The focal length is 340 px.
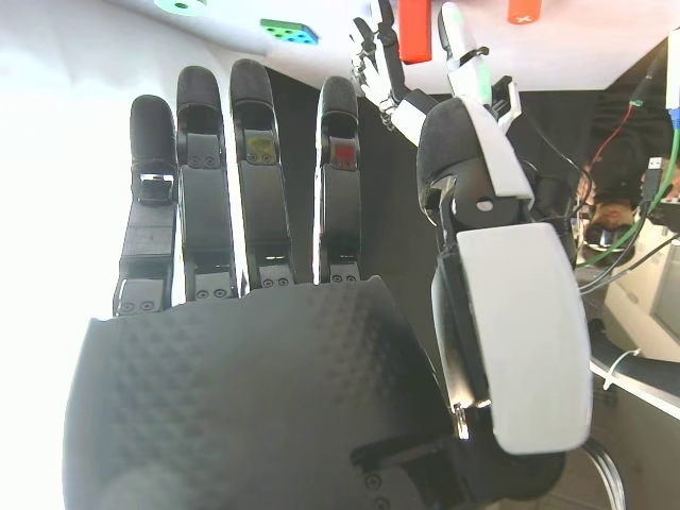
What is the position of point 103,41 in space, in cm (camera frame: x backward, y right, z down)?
(-40.2, -30.0, -29.1)

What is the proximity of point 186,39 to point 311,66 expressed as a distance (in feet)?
0.826

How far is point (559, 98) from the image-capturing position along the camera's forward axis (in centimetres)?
86.9

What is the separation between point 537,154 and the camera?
0.883 metres

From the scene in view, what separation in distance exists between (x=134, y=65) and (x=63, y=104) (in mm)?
114

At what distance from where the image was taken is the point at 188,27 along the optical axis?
50.3cm

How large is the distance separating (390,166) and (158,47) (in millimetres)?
614

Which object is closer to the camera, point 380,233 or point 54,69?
point 54,69

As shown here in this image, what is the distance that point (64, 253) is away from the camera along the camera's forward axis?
1.246 feet

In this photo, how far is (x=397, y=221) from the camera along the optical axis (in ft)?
3.137

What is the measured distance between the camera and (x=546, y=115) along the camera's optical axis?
87.3 cm

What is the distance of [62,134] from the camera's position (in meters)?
0.367

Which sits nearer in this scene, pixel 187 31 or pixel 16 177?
pixel 16 177

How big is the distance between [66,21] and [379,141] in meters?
0.703

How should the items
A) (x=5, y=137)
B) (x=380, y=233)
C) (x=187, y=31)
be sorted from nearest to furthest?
(x=5, y=137), (x=187, y=31), (x=380, y=233)

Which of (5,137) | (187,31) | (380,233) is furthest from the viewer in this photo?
(380,233)

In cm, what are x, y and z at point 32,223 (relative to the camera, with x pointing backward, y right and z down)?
(-35.2, -33.9, -5.5)

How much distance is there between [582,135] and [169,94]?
99.1 cm

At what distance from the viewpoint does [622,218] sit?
1164mm

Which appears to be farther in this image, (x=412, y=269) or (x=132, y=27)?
(x=412, y=269)

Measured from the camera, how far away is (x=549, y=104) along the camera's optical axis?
870mm

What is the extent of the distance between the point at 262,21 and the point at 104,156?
0.939 feet

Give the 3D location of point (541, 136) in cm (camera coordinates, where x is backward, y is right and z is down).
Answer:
(-87.7, 52.8, -36.4)
